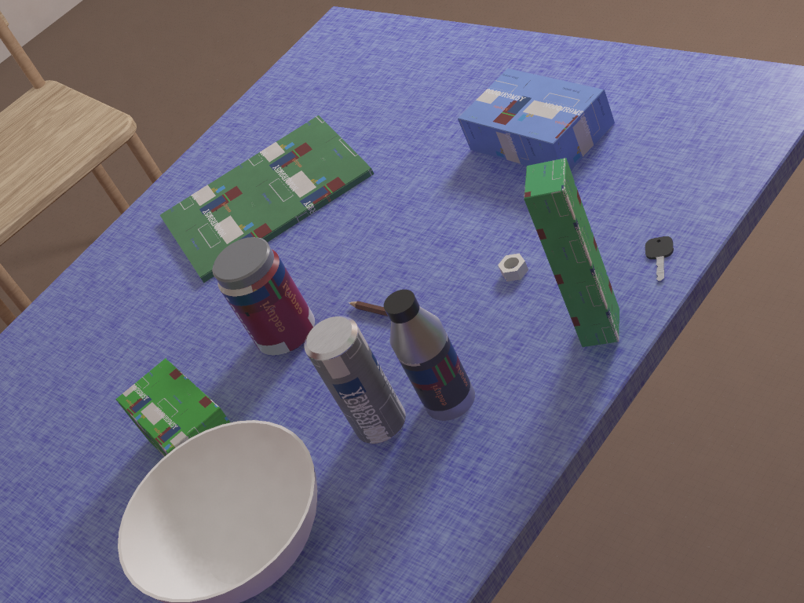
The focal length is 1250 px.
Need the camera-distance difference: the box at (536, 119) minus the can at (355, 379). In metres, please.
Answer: approx. 0.25 m
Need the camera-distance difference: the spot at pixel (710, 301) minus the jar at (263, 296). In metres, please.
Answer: approx. 0.99 m
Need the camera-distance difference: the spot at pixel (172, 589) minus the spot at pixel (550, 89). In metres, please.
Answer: approx. -0.29 m
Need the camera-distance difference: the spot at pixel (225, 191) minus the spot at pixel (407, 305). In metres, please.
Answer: approx. 0.48 m
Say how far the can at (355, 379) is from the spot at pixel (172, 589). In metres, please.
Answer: approx. 0.25 m
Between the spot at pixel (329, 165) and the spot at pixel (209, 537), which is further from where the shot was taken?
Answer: the spot at pixel (329, 165)
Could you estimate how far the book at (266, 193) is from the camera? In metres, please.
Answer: approx. 1.56 m
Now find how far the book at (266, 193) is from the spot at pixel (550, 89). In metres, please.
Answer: approx. 0.38 m
